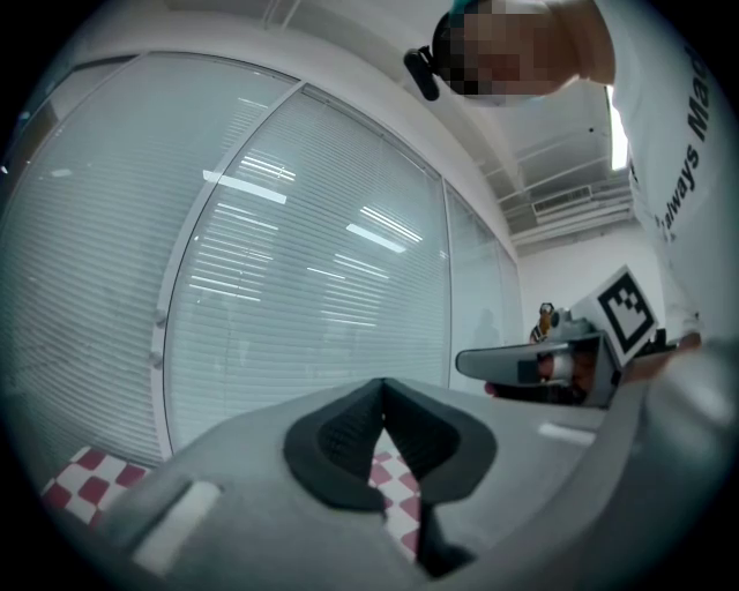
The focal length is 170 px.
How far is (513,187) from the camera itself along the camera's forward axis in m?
2.330

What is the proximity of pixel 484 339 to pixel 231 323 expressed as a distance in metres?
1.509

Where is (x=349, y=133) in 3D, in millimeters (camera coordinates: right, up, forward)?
(-126, 882, 744)

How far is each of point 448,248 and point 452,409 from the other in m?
1.138

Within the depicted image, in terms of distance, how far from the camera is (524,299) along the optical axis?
2610 mm

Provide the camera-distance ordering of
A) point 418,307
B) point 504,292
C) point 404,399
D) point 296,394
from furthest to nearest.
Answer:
point 504,292, point 418,307, point 296,394, point 404,399

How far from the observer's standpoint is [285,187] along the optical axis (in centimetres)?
51.7

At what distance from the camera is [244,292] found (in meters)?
0.410

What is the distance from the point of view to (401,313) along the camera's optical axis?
723 mm

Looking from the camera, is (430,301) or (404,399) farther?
(430,301)

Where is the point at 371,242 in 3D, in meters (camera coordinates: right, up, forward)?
(-0.005, 0.211, 0.694)

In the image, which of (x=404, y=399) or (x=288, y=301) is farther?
(x=288, y=301)

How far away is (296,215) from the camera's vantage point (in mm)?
528

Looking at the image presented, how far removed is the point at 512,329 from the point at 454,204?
5.547 ft

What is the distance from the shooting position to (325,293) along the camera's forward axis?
0.548 meters

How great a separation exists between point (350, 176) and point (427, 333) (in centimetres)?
81.2

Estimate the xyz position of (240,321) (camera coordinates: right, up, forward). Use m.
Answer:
(-0.347, -0.071, 0.393)

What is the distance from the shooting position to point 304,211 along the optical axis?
545mm

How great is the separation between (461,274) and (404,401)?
3.891 feet

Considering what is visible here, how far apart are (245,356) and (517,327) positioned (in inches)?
118.39

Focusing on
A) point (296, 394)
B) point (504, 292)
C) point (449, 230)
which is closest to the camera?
point (296, 394)

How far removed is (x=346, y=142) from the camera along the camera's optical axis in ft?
2.363

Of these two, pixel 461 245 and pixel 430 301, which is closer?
pixel 430 301
